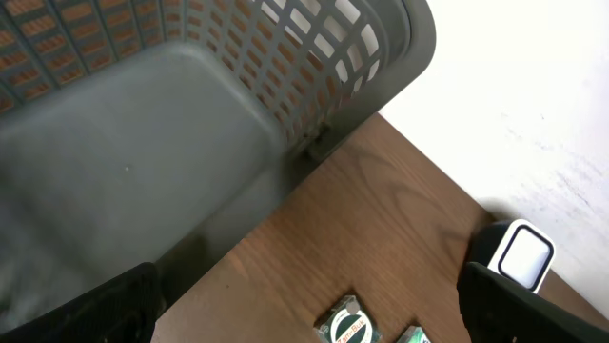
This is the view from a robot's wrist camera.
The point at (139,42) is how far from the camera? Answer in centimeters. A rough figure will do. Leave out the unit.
38
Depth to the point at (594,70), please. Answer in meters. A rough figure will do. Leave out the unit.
0.33
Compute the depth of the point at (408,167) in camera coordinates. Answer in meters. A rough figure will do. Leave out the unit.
0.53
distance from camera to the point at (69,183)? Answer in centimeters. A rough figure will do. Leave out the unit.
32
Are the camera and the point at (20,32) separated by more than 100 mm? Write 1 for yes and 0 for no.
1
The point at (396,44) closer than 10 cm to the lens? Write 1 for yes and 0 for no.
0
